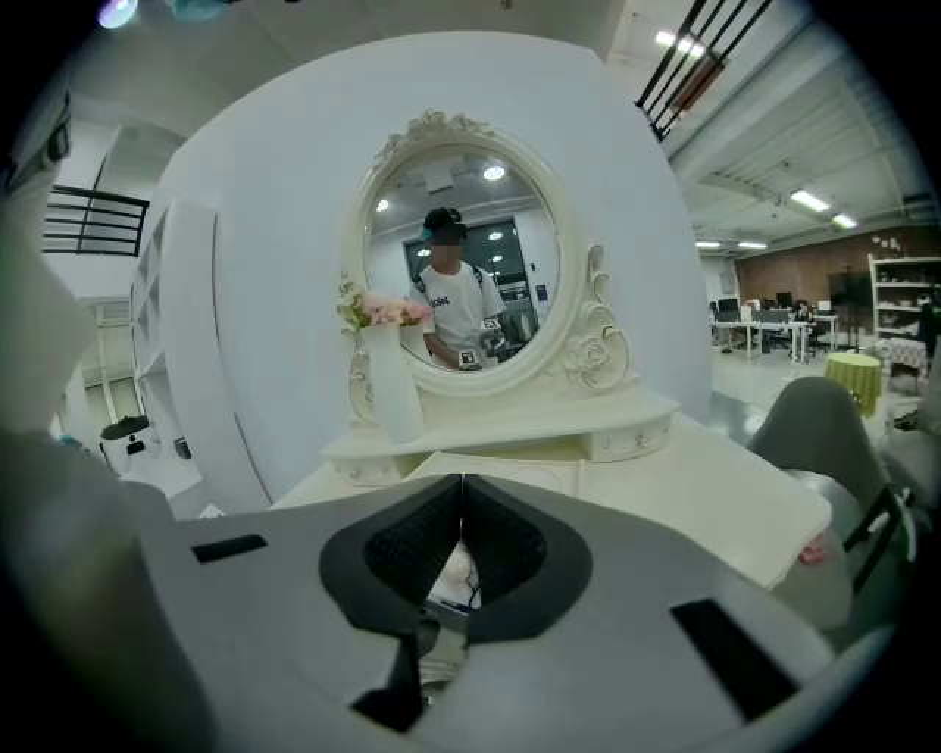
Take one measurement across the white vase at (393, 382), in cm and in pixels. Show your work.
Actual size ≈ 7.9 cm
Edges: (372, 387), (411, 378)
Size in the image = √((411 − 372)² + (387 − 378)²) = 40 px
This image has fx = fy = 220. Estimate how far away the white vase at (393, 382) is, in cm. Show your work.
Distance from the camera = focal length × actual size / size in the image = 220 × 7.9 / 40 = 43.5 cm
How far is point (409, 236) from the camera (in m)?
0.480
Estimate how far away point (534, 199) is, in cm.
41.6
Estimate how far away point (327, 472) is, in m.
0.494
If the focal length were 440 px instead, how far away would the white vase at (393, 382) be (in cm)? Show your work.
Distance from the camera = focal length × actual size / size in the image = 440 × 7.9 / 40 = 86.9 cm
